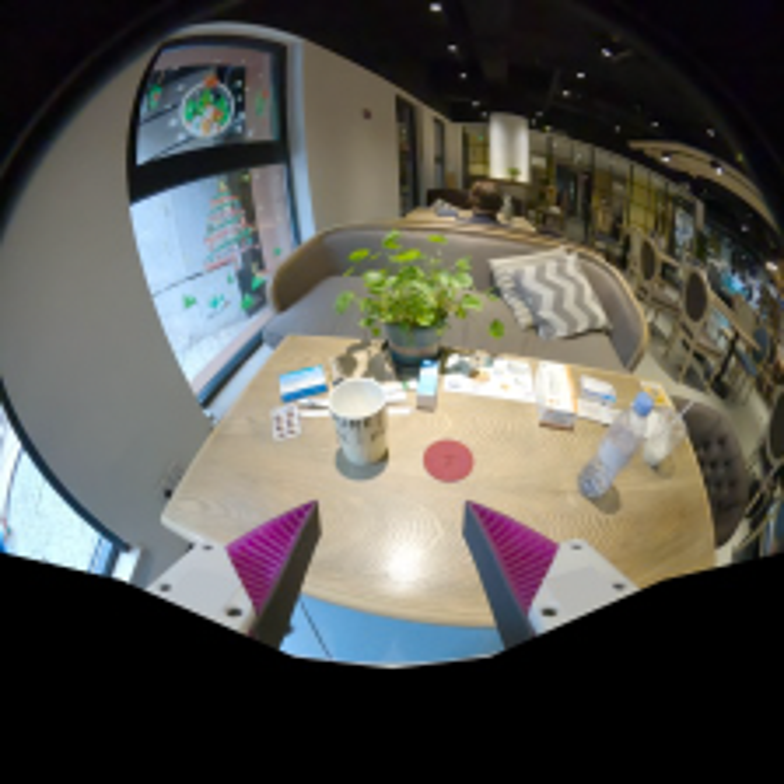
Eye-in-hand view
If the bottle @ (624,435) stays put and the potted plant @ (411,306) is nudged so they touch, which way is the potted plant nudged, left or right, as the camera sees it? Right
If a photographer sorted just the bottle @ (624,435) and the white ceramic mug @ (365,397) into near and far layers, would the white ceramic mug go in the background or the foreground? The background
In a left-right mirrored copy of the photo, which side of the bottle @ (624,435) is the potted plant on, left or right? Right
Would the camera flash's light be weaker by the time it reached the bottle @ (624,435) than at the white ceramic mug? No
